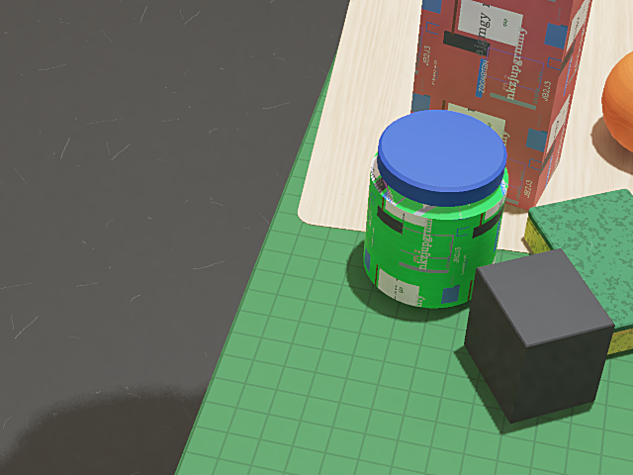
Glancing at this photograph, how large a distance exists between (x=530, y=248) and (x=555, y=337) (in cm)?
15.4

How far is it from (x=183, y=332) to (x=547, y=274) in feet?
3.70

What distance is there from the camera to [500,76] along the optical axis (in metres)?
0.85

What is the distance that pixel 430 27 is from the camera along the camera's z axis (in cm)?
85.2

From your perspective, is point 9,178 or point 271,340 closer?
point 271,340

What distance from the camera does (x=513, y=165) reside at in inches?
35.11

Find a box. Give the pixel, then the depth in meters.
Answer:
[537, 334], 0.738 meters

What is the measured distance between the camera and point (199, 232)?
2.00 metres

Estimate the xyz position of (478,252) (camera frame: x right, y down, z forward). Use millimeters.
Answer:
(97, 9, 812)

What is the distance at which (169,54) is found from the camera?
2320 millimetres

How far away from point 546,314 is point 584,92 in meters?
0.31

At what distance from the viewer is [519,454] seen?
2.497ft

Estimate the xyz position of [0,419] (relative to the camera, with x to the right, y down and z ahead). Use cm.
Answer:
(-40.2, 23.1, 173.0)

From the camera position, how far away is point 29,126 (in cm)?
216.5

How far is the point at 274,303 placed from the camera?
33.10 inches

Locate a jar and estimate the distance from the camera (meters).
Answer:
(434, 207), 0.783 meters

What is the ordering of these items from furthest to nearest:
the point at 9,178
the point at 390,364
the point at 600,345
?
the point at 9,178 > the point at 390,364 > the point at 600,345

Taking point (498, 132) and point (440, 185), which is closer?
point (440, 185)

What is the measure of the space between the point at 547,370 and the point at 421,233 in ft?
0.36
